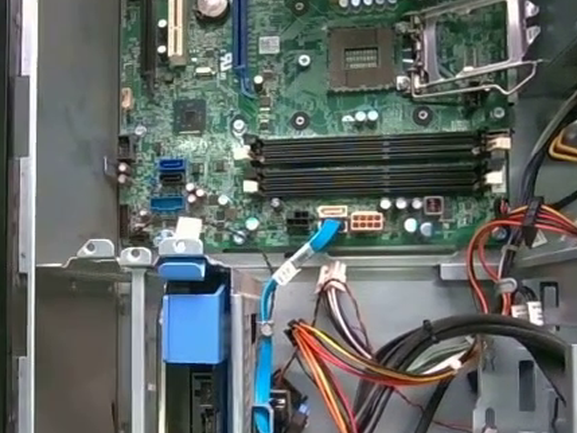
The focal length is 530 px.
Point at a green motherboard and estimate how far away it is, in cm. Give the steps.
Pixel: (273, 120)
Endpoints: (121, 104), (509, 104)
Apparent span = 509 - 121 = 388 px
Physical span ≈ 24.0 cm
Depth = focal length * physical span / apparent span = 530 * 24.0 / 388 = 32.8 cm
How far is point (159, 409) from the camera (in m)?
0.211
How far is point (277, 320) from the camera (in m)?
0.343
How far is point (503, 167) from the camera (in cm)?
30.6
